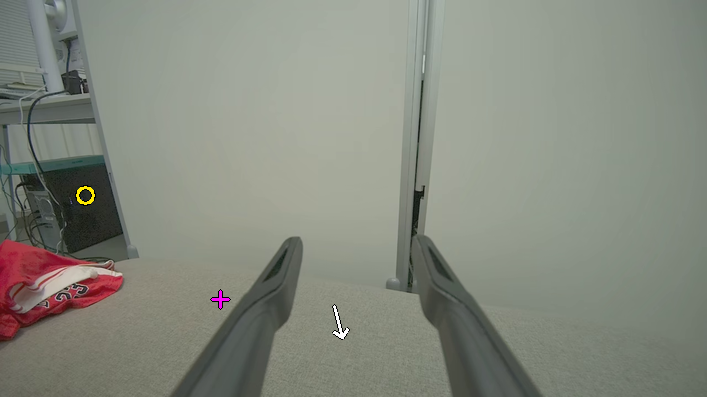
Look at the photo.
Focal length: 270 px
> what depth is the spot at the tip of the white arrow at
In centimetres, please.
33.2 centimeters
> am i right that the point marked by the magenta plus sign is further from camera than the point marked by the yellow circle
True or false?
false
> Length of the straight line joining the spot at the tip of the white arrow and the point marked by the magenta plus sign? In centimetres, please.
20.7 centimeters
